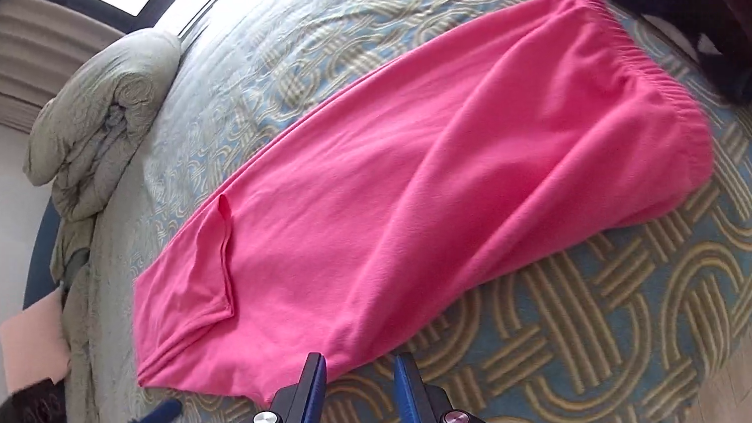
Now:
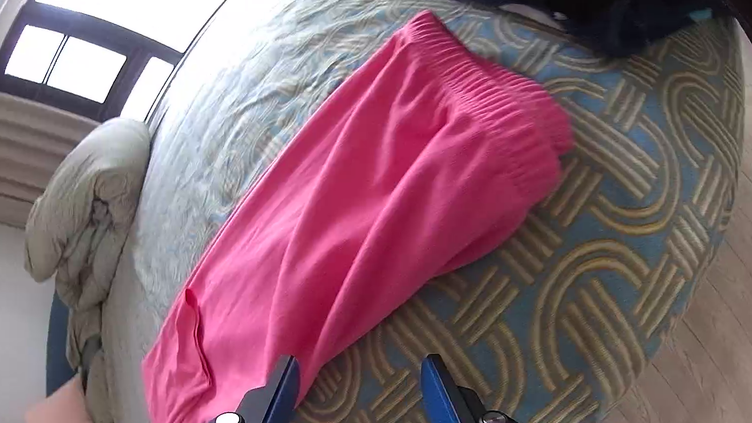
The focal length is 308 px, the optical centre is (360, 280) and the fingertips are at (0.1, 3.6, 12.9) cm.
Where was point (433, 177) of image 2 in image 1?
[639, 131]
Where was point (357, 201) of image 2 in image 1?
[520, 129]
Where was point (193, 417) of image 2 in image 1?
[197, 350]
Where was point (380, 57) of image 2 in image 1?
[536, 6]
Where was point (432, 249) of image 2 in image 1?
[625, 198]
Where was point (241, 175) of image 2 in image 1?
[315, 82]
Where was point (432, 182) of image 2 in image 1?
[637, 135]
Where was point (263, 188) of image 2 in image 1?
[362, 93]
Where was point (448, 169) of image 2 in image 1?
[653, 130]
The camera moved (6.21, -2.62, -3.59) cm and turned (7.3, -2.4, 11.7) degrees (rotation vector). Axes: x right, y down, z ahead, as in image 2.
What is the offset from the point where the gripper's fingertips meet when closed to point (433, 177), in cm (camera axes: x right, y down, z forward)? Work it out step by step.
Same point in image 1: (639, 131)
Lens distortion: too large to triangulate
Depth by eye ≈ 11.0 cm
Right of the camera ≈ 2.8 cm
Down from the camera ≈ -3.9 cm
Offset = (right, down, depth) - fingertips = (2.8, -3.9, 11.0) - (0.1, 3.6, 12.9) = (2.7, -7.5, -1.9) cm
Between the fingers? no
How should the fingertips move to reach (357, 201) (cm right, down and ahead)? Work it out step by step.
Same point in image 1: (520, 129)
Lens distortion: too large to triangulate
Depth by eye ≈ 14.6 cm
Right of the camera = (x - centre x) * depth / focal length = (357 - 360) * 14.6 / 308 = -0.1 cm
Down from the camera = (y - centre y) * depth / focal length = (201 - 280) * 14.6 / 308 = -3.7 cm
Offset = (right, down, depth) - fingertips = (-0.1, -3.7, 14.6) - (0.1, 3.6, 12.9) = (-0.2, -7.3, 1.7) cm
Between the fingers? no
